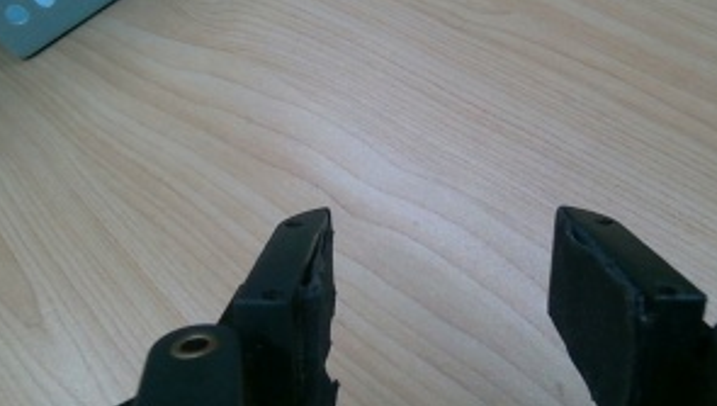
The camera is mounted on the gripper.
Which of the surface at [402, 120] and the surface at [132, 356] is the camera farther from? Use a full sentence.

Of the surface at [402, 120] and the surface at [132, 356], the more remote from the camera is the surface at [402, 120].

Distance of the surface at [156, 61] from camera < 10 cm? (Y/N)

N

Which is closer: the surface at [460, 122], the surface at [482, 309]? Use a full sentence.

The nearer to the camera, of the surface at [460, 122] and the surface at [482, 309], is the surface at [482, 309].

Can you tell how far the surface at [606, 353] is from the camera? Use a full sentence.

The camera sees the surface at [606, 353] at a depth of 7.6 cm.

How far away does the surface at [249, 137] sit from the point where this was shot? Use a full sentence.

Relative to the camera, the surface at [249, 137] sits at a depth of 23.3 cm.

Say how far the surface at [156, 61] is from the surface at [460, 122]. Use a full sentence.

The direct distance between the surface at [156, 61] and the surface at [460, 122] works out to 15.3 cm.

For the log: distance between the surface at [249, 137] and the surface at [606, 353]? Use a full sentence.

From the surface at [249, 137] to the surface at [606, 353] it is 18.5 cm.

